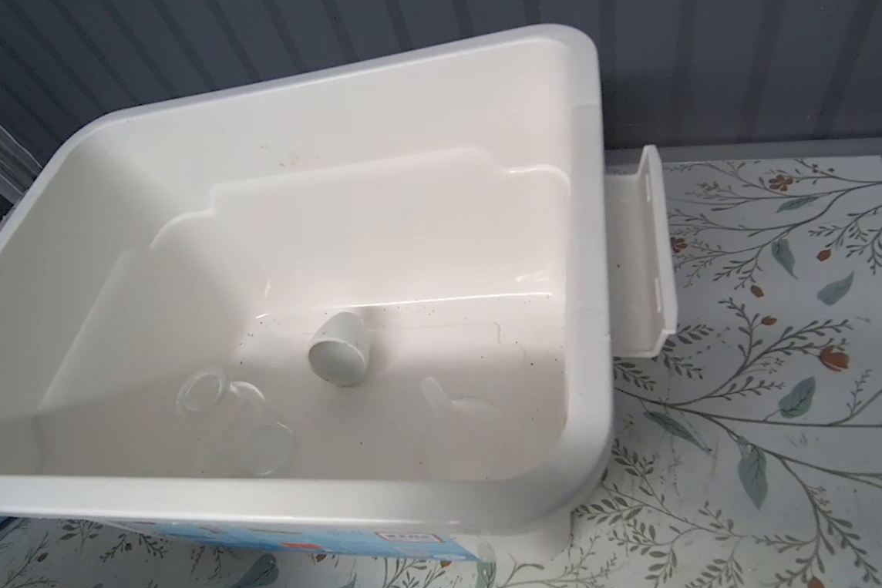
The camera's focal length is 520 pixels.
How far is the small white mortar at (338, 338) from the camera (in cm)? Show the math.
Real span ≈ 5.4 cm
Edge pixels: (337, 385), (340, 312)
Apparent span = √((340 − 337)² + (385 − 312)²) = 73 px
Distance from the camera = focal length × real span / apparent span = 520 × 5.4 / 73 = 38.5 cm
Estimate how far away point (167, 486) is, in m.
0.18
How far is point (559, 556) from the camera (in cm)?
30.0
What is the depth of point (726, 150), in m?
0.43
